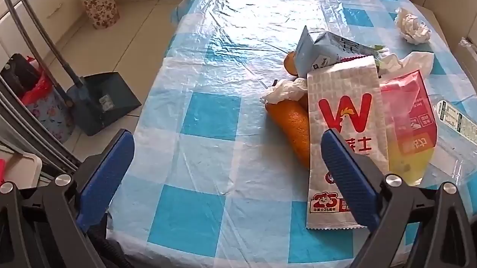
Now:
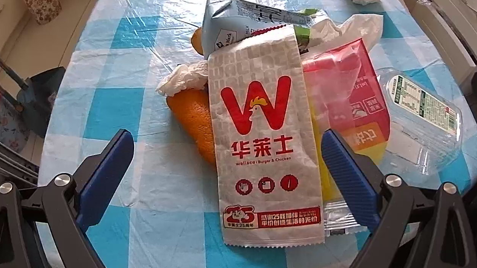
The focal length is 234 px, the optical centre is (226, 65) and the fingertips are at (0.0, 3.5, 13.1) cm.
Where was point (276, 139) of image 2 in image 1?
[359, 139]
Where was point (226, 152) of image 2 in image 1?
[320, 149]
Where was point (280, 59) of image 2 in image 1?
[364, 80]
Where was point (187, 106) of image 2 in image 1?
[287, 113]
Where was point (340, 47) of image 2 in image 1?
[404, 76]
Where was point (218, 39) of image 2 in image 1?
[315, 62]
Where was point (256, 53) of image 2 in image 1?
[346, 75]
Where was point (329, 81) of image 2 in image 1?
[396, 100]
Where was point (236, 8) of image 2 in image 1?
[328, 39]
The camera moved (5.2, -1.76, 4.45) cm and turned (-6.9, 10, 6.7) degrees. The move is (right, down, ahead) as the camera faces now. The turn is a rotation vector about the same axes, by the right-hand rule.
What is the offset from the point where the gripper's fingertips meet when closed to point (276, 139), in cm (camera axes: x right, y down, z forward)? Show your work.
In image 1: (359, 139)
Lens distortion: too large to triangulate
Depth by eye ≈ 13.8 cm
Right of the camera ≈ 3.1 cm
Down from the camera ≈ 4.6 cm
From the fingertips = (right, down, depth) − fingertips = (3.1, 4.6, 13.8) − (0.0, 3.5, 13.1) = (3.1, 1.1, 0.7) cm
Between the fingers? maybe
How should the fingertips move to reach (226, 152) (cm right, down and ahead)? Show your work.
In image 1: (320, 149)
Lens distortion: too large to triangulate
Depth by eye ≈ 14.6 cm
Right of the camera ≈ 0.0 cm
Down from the camera ≈ 5.7 cm
From the fingertips = (right, down, depth) − fingertips = (0.0, 5.7, 14.6) − (0.0, 3.5, 13.1) = (0.0, 2.2, 1.5) cm
Between the fingers? no
